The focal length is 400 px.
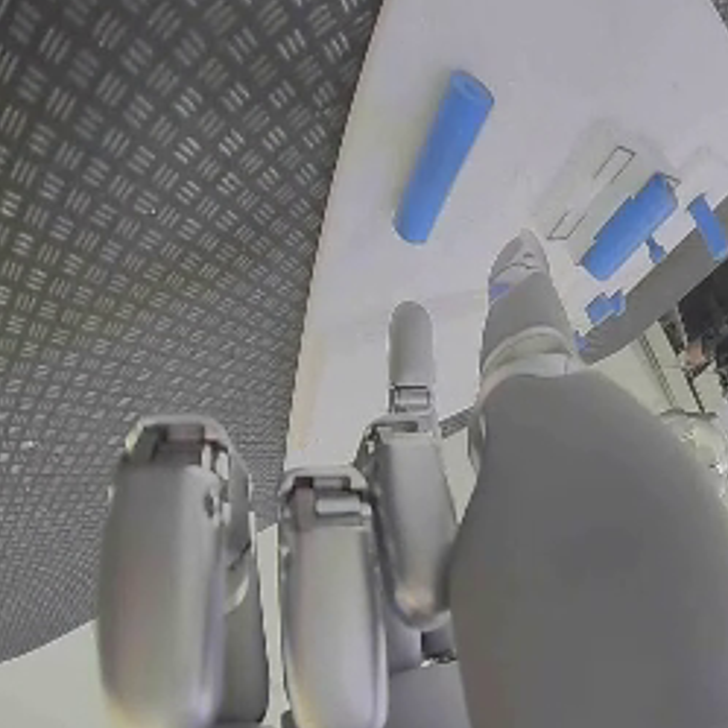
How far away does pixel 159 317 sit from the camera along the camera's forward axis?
0.14m

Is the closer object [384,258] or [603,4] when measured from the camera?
[603,4]

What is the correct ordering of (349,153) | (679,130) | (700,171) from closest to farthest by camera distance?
1. (349,153)
2. (679,130)
3. (700,171)

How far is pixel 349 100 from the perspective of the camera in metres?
0.11

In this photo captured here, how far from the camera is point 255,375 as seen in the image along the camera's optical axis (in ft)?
0.65

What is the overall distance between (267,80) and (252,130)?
0.01 meters

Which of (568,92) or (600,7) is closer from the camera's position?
(600,7)

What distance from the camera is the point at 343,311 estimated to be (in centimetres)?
18.6

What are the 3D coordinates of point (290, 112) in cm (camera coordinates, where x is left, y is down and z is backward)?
(2.3, -5.6, -10.5)

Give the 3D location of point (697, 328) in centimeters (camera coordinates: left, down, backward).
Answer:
(-157.7, -18.9, -143.4)

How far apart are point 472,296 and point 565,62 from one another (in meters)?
0.13

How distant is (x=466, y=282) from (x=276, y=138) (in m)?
0.13

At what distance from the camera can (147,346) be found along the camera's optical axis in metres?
0.15

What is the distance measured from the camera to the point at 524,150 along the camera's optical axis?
142 millimetres

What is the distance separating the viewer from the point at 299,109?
0.346 ft

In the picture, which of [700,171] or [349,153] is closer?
[349,153]

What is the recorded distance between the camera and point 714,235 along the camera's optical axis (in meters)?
0.21

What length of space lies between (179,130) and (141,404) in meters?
0.11

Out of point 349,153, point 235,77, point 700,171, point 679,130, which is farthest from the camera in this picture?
point 700,171

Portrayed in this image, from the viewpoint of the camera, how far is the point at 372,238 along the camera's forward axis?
0.507ft

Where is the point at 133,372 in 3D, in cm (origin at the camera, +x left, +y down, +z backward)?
(9.5, 0.1, -15.3)

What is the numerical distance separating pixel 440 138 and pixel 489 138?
0.114 feet

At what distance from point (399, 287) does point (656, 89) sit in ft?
0.47
